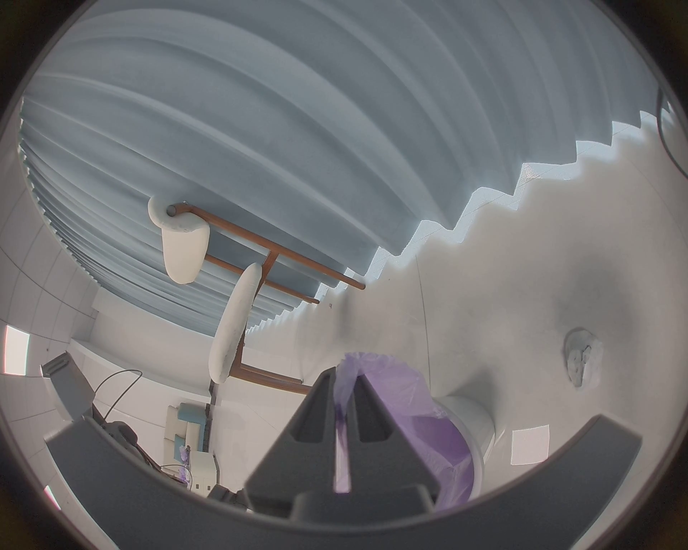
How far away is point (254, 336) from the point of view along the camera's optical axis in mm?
1832

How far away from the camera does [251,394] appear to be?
132.7cm

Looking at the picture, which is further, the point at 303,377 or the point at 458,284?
the point at 303,377

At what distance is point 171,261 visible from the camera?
1.843ft

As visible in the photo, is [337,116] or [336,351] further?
[336,351]

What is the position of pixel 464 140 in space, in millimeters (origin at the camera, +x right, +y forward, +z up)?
(306, 354, 341)

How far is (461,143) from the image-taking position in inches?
14.38

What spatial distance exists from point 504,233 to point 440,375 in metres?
0.419

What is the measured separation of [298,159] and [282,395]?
115.2 centimetres

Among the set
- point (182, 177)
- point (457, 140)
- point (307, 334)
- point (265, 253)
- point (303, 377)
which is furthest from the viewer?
point (307, 334)

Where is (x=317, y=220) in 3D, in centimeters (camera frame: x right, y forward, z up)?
(-8.7, 61.2, 18.7)

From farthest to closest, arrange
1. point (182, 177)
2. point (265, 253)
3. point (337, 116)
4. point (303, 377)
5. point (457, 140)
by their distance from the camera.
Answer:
1. point (303, 377)
2. point (265, 253)
3. point (182, 177)
4. point (457, 140)
5. point (337, 116)

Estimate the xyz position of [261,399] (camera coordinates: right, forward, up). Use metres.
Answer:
(-0.604, 1.143, -0.913)

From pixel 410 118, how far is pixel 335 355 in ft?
2.704

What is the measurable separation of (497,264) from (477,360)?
24.9 centimetres

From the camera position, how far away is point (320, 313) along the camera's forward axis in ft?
3.207

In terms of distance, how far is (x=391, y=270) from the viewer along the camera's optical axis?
0.707 meters

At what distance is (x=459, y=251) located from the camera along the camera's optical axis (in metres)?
0.505

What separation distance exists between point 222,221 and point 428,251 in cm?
67.1

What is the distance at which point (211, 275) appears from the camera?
906 millimetres

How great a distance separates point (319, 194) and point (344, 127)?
0.577 feet

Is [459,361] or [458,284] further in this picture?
[458,284]

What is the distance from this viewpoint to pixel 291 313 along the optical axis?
128.1 centimetres
